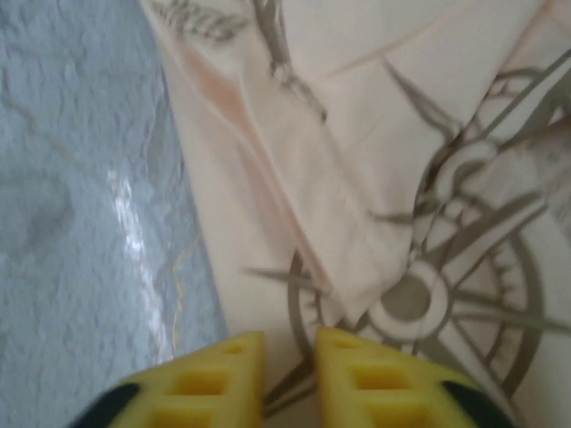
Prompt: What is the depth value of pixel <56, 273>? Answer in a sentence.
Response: I'd estimate 0.111m.

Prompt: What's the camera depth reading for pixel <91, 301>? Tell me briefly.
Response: Roughly 0.109m from the viewpoint.

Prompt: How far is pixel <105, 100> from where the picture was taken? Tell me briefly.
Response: Approximately 0.122m.

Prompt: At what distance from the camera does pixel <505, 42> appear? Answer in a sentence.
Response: Pixel <505, 42> sits about 0.095m away.

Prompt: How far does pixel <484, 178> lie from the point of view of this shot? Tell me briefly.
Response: 0.095m or so.

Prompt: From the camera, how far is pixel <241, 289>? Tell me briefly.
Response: Somewhere near 0.101m.

